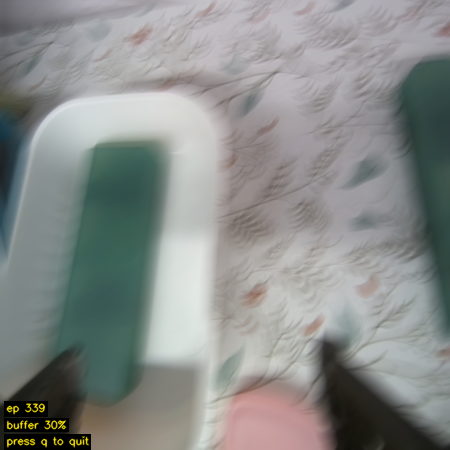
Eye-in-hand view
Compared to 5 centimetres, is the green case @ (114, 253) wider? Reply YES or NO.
YES
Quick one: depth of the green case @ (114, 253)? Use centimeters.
21.2 centimetres
